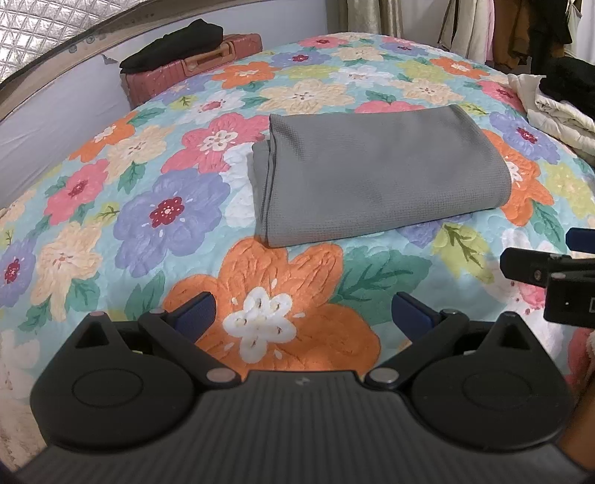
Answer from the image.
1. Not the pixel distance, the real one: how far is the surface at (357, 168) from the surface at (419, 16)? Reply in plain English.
The surface at (357, 168) and the surface at (419, 16) sit about 146.1 cm from each other.
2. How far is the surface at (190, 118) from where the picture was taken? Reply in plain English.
The estimated depth of the surface at (190, 118) from the camera is 45.6 cm.
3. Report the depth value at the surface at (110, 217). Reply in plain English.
The surface at (110, 217) appears at a camera distance of 31.3 cm.
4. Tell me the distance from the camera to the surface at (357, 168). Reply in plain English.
In camera coordinates, the surface at (357, 168) has a depth of 29.1 cm.
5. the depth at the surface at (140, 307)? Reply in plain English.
The distance between the lens and the surface at (140, 307) is 23.4 cm.
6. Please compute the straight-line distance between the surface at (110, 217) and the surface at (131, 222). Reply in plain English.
The straight-line distance between the surface at (110, 217) and the surface at (131, 222) is 4.6 cm.
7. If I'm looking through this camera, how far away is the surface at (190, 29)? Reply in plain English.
The distance from the camera to the surface at (190, 29) is 63.7 cm.
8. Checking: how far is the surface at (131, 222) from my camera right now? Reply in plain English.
In camera coordinates, the surface at (131, 222) has a depth of 30.5 cm.
